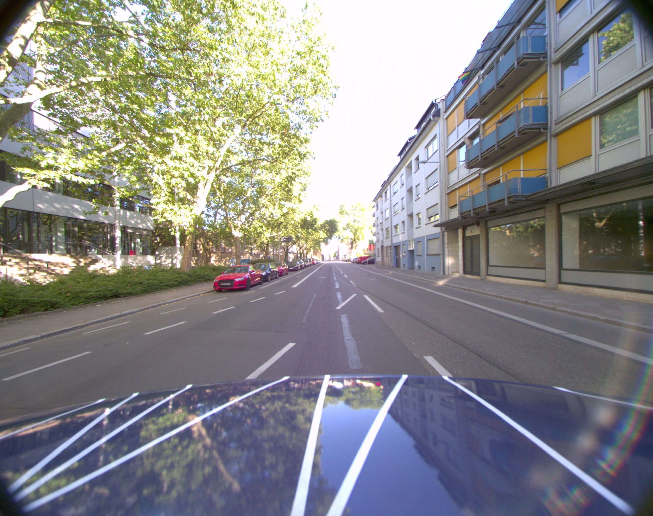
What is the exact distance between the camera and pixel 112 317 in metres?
7.39

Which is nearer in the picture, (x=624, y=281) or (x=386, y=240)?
(x=624, y=281)

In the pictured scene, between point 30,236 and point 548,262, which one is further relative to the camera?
point 30,236

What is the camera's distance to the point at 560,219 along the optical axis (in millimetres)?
8741

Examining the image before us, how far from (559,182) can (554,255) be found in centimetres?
280

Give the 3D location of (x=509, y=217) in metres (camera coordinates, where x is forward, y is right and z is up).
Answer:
(11.19, 8.84, 2.11)

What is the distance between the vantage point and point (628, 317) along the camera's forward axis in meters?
5.65

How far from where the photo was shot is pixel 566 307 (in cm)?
691

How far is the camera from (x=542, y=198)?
8.33m

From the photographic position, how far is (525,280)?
33.9 ft

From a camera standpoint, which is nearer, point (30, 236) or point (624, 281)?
point (624, 281)

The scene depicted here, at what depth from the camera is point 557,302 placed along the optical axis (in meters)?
7.53

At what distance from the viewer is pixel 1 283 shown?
7.37 metres

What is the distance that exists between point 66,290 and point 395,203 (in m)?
30.3

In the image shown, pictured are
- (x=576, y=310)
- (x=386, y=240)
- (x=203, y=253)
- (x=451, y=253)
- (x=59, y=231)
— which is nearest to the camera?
(x=576, y=310)

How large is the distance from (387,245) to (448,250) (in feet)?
60.2

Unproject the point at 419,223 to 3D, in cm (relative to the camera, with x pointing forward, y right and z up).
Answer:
(2312, 922, 369)

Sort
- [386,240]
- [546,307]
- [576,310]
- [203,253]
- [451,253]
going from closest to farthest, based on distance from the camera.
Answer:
[576,310] → [546,307] → [451,253] → [386,240] → [203,253]

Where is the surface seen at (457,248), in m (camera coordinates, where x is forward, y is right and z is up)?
(16.84, 9.55, 0.85)

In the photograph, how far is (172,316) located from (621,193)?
1446 centimetres

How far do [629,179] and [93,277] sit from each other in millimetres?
18648

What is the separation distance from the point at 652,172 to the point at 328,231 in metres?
46.7

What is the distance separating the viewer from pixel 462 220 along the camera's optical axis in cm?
1266
